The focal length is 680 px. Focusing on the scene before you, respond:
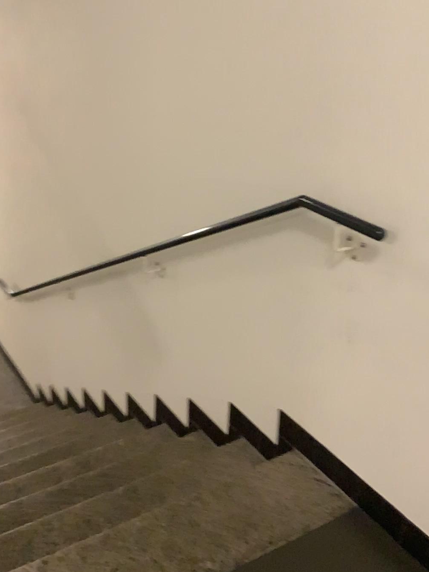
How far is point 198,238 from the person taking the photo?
8.17ft

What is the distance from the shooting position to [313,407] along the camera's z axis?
2205 millimetres

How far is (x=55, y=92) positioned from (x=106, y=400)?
1.71 meters

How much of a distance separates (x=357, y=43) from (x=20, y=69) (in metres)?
2.62

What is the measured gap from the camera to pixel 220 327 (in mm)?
2598

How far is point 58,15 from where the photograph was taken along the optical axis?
3418 millimetres

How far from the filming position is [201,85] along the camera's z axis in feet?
7.79

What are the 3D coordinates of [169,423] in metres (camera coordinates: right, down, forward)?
(-0.20, 0.62, 3.10)

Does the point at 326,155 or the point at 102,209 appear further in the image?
the point at 102,209

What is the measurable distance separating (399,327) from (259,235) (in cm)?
64

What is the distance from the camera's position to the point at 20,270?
4.47 metres

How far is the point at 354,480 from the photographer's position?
2.10 meters

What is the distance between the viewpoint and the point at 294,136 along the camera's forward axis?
2001 mm

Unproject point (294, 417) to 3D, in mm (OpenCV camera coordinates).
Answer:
(265, 435, 2296)

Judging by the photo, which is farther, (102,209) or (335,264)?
(102,209)

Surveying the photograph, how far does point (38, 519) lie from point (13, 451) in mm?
1183

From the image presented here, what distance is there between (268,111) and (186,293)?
37.5 inches

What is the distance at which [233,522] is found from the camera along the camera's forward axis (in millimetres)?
2012

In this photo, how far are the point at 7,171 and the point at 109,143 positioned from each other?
129 cm

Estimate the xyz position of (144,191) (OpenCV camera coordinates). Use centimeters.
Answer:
(-30, -41, 293)
